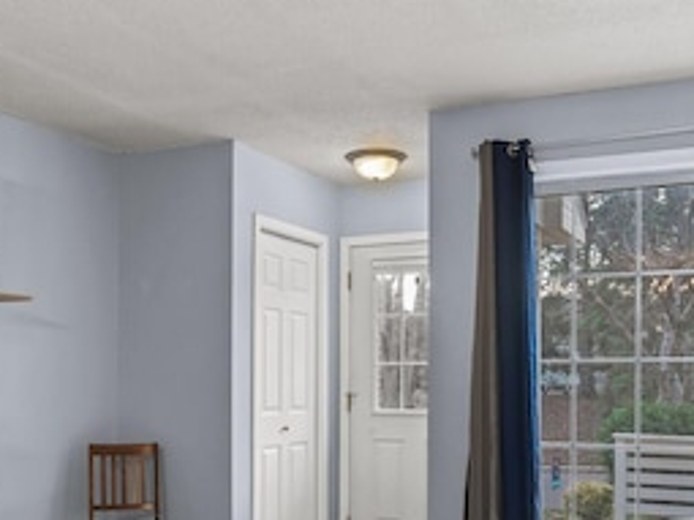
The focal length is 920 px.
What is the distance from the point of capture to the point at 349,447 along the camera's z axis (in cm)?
599

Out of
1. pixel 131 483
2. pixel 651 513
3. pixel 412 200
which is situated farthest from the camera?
pixel 412 200

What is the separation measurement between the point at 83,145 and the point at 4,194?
2.18 ft

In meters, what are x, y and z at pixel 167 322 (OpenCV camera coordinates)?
(-1.00, 0.37, 5.26)

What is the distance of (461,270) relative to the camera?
14.5 feet

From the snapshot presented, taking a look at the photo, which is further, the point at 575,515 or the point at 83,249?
the point at 83,249

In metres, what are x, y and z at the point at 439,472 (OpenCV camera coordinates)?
(0.45, 1.02, 4.33)

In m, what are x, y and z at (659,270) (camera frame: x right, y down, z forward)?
(1.42, 0.05, 4.15)

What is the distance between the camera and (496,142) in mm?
4306

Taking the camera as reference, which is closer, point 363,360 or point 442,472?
point 442,472

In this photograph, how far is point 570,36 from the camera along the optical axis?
361 centimetres

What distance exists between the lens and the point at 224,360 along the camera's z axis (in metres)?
5.03

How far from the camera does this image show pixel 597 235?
430cm

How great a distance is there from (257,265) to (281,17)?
202cm

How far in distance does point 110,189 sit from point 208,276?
82 cm

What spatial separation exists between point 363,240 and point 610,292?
2.13 metres

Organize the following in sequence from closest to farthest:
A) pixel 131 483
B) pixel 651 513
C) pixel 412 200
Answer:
pixel 651 513
pixel 131 483
pixel 412 200

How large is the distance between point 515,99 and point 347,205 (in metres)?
2.00

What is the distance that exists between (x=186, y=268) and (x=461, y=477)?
198 centimetres

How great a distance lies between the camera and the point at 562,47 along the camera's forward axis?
12.2ft

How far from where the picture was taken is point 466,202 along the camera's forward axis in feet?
14.6

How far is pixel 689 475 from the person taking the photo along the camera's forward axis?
3.94 metres
